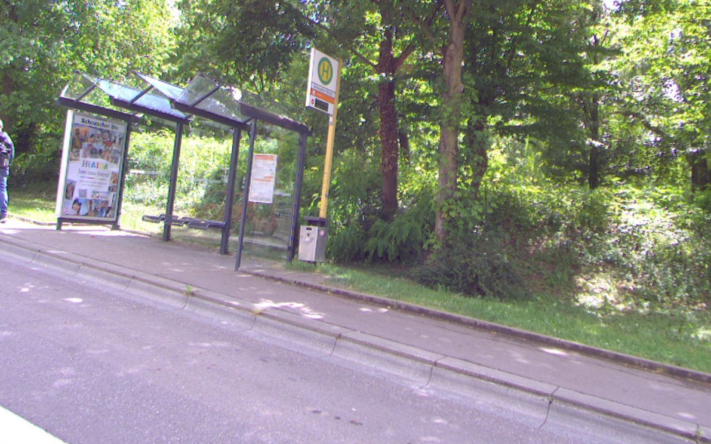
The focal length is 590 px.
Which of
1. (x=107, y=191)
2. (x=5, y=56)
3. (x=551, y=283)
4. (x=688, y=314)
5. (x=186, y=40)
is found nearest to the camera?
(x=688, y=314)

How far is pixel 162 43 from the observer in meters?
22.0

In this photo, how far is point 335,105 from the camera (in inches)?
387

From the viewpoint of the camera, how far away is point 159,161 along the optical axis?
19.4m

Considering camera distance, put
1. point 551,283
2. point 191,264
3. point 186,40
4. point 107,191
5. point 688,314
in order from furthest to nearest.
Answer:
point 186,40 > point 107,191 > point 551,283 > point 688,314 > point 191,264

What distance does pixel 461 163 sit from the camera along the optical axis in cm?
983

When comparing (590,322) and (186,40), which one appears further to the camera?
(186,40)

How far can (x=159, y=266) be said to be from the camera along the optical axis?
328 inches

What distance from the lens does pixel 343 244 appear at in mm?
11839

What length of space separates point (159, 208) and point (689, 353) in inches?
546

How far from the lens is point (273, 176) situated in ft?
33.9

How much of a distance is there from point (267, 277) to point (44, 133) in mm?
16480

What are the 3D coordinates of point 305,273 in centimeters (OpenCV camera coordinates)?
(-78, 76, 930)

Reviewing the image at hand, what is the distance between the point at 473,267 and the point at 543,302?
1.58 metres

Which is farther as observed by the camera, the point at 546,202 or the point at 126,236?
the point at 546,202

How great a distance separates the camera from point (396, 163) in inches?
542

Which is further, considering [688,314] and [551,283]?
[551,283]

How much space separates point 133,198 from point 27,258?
392 inches

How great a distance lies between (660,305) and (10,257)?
33.8 feet

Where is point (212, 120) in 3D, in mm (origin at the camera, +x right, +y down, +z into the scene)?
(-2483, -1699, 10106)

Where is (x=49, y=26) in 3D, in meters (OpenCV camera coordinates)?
(-7.98, -4.90, 15.00)

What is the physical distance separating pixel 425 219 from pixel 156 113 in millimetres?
5832

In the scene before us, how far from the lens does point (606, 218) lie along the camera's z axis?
1324 cm
